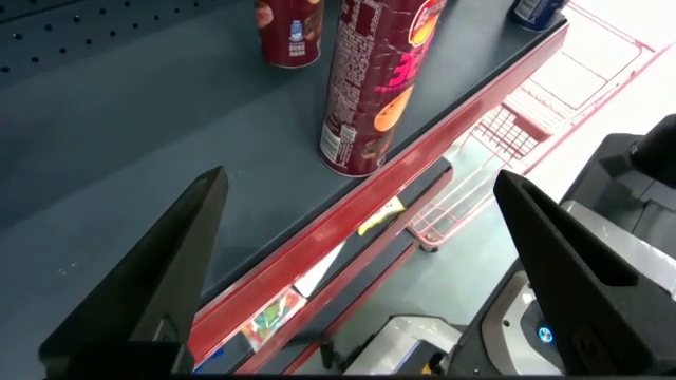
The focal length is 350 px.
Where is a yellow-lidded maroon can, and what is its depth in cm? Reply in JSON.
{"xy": [386, 26], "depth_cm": 19.9}
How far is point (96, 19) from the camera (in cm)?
34.6
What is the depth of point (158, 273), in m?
0.082
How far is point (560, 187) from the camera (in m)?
1.645
